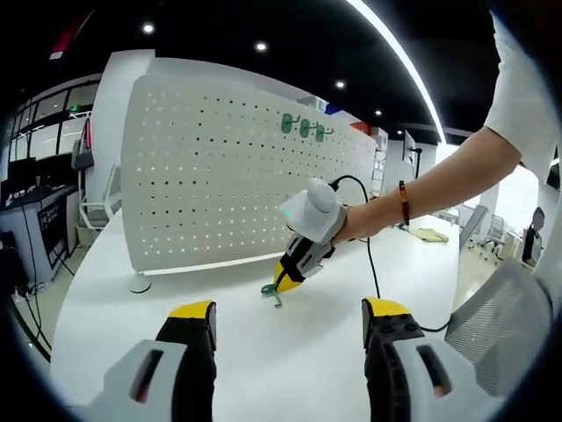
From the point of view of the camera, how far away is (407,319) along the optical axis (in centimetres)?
7.1

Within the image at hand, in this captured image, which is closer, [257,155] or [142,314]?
[142,314]

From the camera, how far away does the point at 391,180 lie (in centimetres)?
471.0

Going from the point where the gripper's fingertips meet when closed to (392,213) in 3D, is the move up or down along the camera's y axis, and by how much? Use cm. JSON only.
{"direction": "up", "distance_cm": 5.4}

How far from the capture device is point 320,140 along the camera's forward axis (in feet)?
1.42

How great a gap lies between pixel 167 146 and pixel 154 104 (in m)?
0.08

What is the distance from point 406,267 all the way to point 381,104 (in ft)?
14.07

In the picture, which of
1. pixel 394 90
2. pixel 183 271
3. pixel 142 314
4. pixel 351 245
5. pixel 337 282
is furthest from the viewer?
pixel 394 90

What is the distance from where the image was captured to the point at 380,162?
4.37m

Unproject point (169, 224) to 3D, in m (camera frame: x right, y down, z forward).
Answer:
(-0.211, 0.016, 0.289)

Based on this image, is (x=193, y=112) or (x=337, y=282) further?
(x=337, y=282)

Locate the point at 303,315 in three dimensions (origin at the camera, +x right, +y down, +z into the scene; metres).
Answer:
(0.029, 0.160, 0.268)

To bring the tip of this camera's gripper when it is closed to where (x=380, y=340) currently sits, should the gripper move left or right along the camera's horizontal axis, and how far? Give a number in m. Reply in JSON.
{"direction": "right", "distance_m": 0.044}

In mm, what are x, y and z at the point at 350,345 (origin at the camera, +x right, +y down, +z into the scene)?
(93, 186, 205)

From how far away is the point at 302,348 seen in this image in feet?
0.66

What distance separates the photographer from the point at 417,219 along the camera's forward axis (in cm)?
122.5

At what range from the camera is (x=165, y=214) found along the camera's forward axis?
11.02 inches

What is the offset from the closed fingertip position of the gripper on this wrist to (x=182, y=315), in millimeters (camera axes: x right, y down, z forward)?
(-51, 1, -49)

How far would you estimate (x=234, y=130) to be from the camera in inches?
12.18

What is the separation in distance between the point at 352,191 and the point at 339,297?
0.36 metres

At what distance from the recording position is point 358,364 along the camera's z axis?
171mm

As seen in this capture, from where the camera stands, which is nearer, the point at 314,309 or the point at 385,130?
the point at 314,309

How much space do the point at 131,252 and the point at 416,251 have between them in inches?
33.80

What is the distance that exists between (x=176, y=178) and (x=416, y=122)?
5454 mm

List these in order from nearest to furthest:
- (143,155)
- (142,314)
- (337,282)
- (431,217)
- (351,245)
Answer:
1. (142,314)
2. (143,155)
3. (337,282)
4. (351,245)
5. (431,217)

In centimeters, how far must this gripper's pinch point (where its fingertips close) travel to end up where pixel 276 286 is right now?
20.3

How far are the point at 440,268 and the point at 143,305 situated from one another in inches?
30.49
